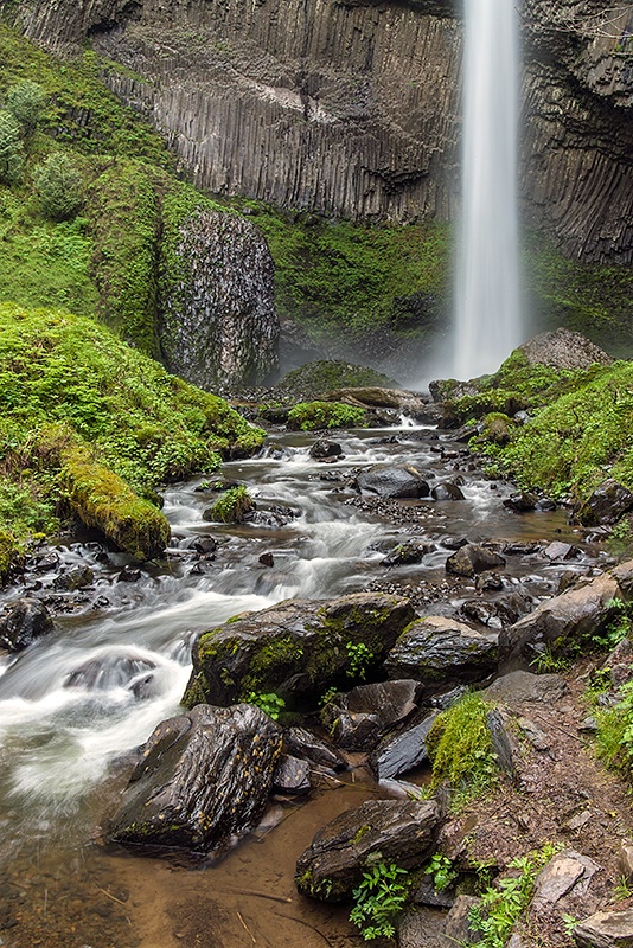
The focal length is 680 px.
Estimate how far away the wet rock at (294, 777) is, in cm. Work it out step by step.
Edge pixels: (290, 754), (290, 795)
True size ≈ 25.6 cm
Apparent size = 795 - 754 = 41 px
Depth = focal length * true size / apparent size = 680 * 25.6 / 41 = 424.6 cm
